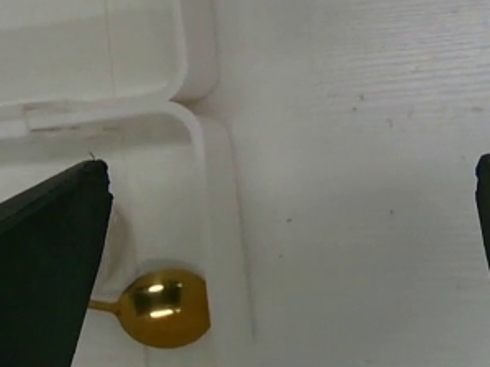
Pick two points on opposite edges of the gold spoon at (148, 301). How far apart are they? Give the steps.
True size ≈ 3.5 cm
Edges: (146, 274), (153, 346)
Size in the image = √((153 - 146)² + (346 - 274)²) = 72 px
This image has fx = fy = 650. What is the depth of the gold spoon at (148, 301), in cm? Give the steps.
Distance from the camera = focal length · true size / size in the image = 650 · 3.5 / 72 = 31.6 cm
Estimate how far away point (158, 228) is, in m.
0.330
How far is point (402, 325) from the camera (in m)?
0.315
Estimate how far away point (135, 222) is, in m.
0.332
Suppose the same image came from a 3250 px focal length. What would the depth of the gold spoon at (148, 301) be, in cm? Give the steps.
Distance from the camera = focal length · true size / size in the image = 3250 · 3.5 / 72 = 158.0 cm
